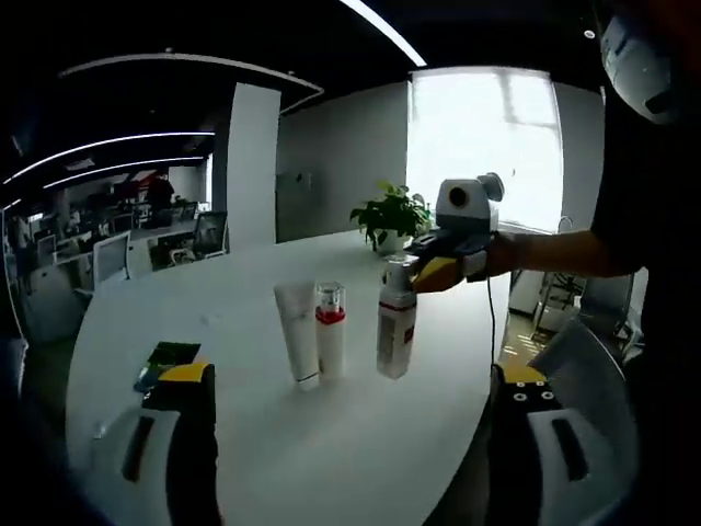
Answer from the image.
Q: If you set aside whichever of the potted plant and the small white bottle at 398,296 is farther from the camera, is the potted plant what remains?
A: no
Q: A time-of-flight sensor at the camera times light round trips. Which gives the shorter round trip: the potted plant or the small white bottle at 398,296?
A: the small white bottle
